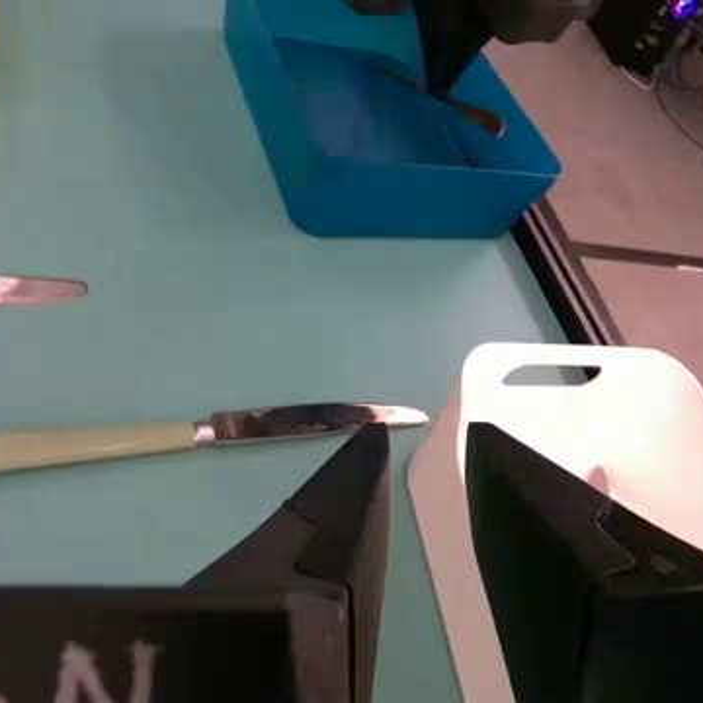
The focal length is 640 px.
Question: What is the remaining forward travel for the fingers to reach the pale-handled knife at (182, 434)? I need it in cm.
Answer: Measured along the approach axis, the fingertips are short of the pale-handled knife at (182, 434) by 15.7cm.

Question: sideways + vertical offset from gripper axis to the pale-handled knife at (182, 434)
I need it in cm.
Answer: To line the gripper up with the pale-handled knife at (182, 434) in its own frame, it should move 9.8cm to the left and 7.8cm down.

